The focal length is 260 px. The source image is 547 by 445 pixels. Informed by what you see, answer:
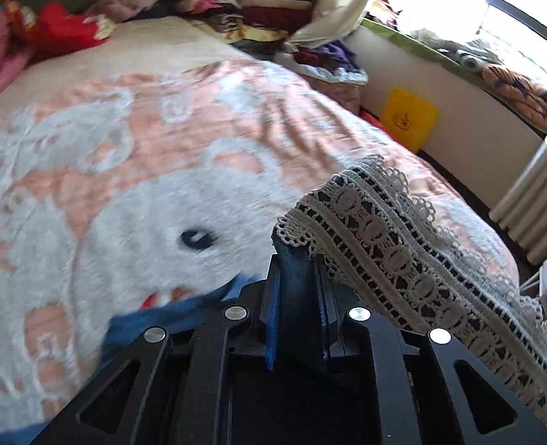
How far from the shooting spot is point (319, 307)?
8.8 cm

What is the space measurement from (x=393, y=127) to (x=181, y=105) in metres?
1.373

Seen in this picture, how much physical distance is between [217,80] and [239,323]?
50.1 cm

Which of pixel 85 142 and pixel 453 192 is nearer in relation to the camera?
pixel 85 142

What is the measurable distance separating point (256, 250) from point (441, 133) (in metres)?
1.526

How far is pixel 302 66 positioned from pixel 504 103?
3.803 feet

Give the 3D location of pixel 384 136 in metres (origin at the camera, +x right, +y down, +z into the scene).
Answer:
(0.207, -0.160, 0.444)

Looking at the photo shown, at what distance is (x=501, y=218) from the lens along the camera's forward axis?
1.035 metres

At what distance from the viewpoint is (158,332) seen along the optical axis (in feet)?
0.233

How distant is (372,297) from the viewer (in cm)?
10.9

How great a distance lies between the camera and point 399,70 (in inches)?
50.49

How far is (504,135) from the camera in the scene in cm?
94.5

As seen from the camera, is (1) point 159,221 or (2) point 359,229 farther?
(1) point 159,221

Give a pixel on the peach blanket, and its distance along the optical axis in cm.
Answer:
[124,141], 27.8 cm

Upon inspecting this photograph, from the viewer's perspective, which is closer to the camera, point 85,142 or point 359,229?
point 359,229

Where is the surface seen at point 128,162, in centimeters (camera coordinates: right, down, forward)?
(-16.4, -6.3, 25.7)

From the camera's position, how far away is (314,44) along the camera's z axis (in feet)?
4.120

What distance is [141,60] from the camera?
1.677ft
